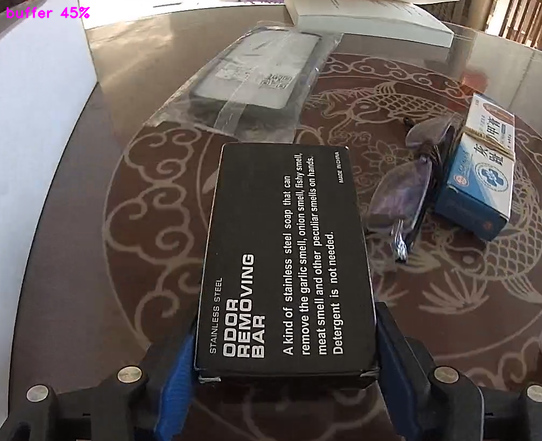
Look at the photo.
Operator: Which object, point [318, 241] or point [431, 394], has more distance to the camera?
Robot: Point [318, 241].
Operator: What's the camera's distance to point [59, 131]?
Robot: Around 19.9 cm.
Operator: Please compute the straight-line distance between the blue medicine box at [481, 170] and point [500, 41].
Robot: Around 49.4 cm.
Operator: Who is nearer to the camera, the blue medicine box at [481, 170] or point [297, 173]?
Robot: Point [297, 173].
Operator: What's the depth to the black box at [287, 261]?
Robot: Around 11.3 cm.
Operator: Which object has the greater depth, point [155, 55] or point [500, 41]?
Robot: Point [500, 41].
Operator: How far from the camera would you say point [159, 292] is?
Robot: Around 14.6 cm.
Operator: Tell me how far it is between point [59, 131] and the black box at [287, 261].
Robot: Around 19.8 cm.
